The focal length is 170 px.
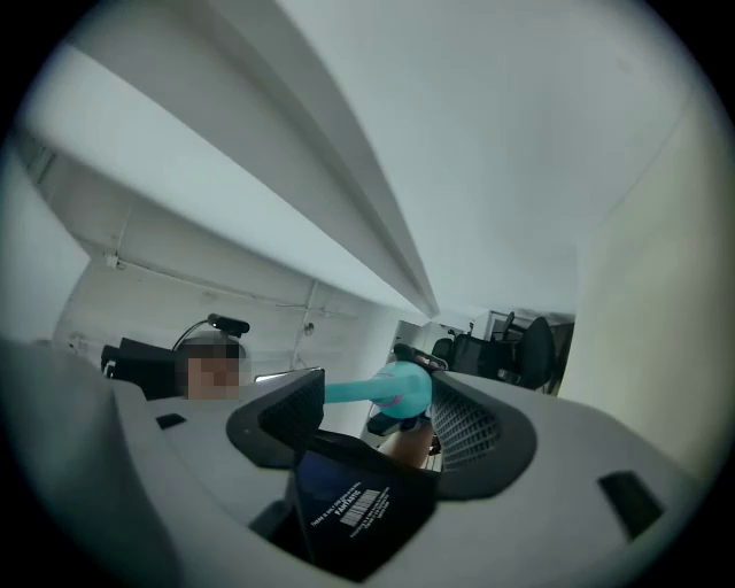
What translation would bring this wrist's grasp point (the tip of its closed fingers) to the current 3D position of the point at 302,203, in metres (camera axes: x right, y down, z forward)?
(-0.171, -0.266, 0.289)

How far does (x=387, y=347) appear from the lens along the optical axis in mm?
3535

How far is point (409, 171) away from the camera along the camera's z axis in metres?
0.371

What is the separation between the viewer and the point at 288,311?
8.454 feet

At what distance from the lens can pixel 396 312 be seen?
142.81 inches

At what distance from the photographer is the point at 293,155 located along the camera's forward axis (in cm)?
33.2

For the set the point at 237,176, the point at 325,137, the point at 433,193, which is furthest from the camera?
the point at 433,193

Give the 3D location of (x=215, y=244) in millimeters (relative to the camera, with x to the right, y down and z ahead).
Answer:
(-1572, -437, 1346)

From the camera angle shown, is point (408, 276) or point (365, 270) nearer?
point (365, 270)

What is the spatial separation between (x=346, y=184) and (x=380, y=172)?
5.34 inches

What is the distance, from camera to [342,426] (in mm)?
3464

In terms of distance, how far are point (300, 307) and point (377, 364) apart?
209.4cm

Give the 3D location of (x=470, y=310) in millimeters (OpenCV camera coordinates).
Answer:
(1182, 278, 1929)

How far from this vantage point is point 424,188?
413mm

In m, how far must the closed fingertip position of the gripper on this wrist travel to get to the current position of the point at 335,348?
3.961

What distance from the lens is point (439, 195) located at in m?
0.417

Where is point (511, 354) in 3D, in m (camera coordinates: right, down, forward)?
(1.173, 0.563, 1.179)

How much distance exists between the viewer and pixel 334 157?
39.0cm

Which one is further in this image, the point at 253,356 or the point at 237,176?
the point at 253,356

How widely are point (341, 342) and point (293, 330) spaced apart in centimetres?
145.3

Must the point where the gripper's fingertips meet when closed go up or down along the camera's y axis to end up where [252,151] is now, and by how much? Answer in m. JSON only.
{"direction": "up", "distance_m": 0.326}

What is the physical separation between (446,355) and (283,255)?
1623 millimetres

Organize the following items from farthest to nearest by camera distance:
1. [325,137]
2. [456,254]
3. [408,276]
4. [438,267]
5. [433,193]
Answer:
[408,276]
[438,267]
[456,254]
[433,193]
[325,137]

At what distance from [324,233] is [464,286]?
101.5 centimetres

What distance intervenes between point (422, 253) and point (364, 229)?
0.331 m

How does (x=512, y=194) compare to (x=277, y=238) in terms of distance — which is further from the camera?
(x=277, y=238)

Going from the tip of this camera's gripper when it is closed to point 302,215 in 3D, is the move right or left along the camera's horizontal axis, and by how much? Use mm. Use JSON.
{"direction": "left", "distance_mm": 173}
